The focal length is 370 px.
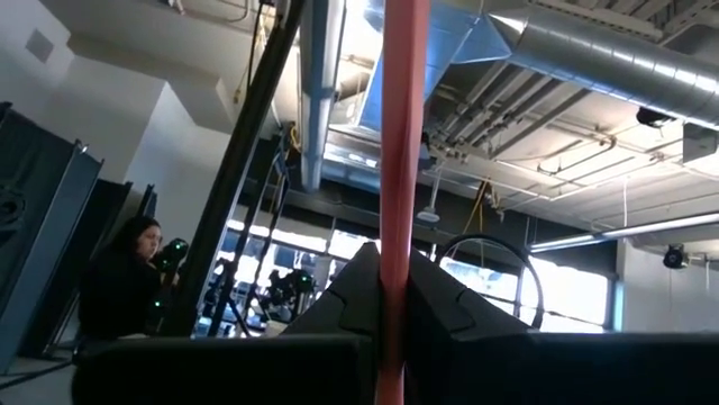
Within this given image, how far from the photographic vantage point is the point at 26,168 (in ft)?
8.115

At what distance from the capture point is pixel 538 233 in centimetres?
475.8

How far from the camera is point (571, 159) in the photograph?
3.702 m

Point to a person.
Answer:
(124,286)

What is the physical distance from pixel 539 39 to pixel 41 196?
3.378m

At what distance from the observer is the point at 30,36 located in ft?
10.348

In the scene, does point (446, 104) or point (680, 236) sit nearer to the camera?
point (446, 104)

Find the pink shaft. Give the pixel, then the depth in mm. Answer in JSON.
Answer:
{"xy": [396, 253], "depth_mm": 81}

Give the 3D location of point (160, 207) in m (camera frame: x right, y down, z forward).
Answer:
(-2.049, 0.079, 3.760)

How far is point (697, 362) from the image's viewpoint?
0.035 m

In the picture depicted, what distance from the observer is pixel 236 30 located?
3097 mm

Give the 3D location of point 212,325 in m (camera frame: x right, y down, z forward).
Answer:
(-0.640, 0.553, 1.602)

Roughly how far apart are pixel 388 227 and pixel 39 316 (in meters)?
3.998

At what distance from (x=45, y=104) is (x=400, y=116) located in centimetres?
455.3

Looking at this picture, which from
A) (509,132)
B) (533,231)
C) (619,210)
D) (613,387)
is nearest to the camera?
(613,387)

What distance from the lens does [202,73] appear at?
12.191ft

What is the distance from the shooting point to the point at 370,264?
3.47 inches

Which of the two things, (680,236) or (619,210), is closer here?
(680,236)

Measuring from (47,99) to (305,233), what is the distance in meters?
2.971
